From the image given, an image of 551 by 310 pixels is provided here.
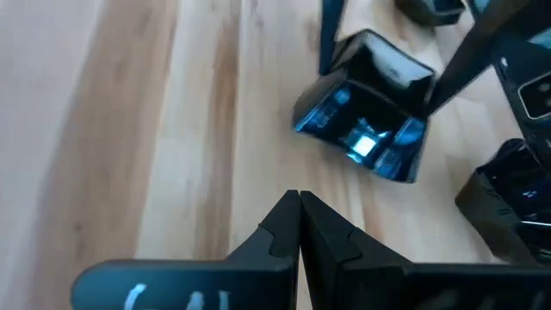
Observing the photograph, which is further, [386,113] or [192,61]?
[192,61]

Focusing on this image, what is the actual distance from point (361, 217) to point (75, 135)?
0.170m

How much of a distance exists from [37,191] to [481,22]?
235 mm

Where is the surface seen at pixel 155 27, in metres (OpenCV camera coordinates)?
(-0.079, -0.084, 0.179)

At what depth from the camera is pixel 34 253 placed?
11.4 cm

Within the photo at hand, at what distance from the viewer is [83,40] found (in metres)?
0.158

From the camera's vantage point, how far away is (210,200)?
15.0 centimetres

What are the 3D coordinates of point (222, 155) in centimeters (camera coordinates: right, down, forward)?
(-3.2, -0.1, 16.3)

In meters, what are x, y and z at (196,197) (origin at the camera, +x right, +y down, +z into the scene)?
(-0.043, 0.021, 0.148)

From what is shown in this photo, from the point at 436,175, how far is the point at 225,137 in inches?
6.84

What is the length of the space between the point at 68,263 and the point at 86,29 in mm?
130

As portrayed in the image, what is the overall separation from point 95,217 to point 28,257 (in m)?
0.027

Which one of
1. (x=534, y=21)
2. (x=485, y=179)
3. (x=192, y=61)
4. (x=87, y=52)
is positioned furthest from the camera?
(x=485, y=179)

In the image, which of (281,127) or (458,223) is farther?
(458,223)

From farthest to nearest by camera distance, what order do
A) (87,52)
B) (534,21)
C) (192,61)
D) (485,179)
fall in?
(485,179) > (192,61) > (87,52) > (534,21)

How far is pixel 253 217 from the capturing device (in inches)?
6.13

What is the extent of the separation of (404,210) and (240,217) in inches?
4.73

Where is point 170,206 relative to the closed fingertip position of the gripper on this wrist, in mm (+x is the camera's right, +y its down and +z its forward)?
(-64, 6, 32)

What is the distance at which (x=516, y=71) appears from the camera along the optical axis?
145 mm

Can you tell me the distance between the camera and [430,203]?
211 mm

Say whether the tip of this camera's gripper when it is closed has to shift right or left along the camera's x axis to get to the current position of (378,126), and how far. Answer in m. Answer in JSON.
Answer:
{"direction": "right", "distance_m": 0.047}

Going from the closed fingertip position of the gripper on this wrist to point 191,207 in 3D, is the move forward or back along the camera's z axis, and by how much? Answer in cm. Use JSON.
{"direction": "forward", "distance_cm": 3.6}

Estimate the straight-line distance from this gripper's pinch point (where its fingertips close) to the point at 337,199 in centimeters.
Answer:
7.8

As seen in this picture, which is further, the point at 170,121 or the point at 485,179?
the point at 485,179

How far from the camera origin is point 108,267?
3.4 centimetres

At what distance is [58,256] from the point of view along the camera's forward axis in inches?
4.60

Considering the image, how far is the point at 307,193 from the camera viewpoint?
0.336 feet
